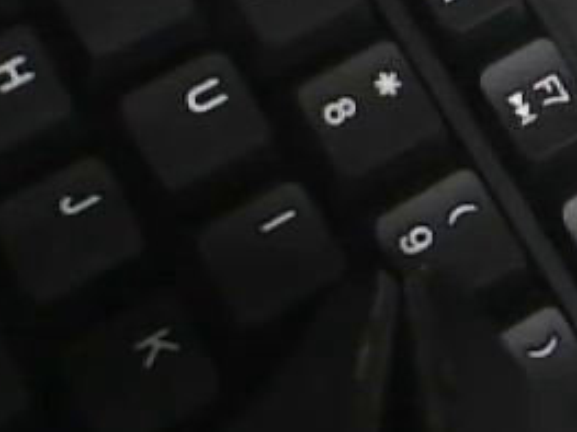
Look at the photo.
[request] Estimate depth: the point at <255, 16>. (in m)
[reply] approximately 0.135 metres
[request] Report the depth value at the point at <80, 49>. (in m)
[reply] approximately 0.135 metres
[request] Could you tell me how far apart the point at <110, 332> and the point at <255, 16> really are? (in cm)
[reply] approximately 4.2 centimetres
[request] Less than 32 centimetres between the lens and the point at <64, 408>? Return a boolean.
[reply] true
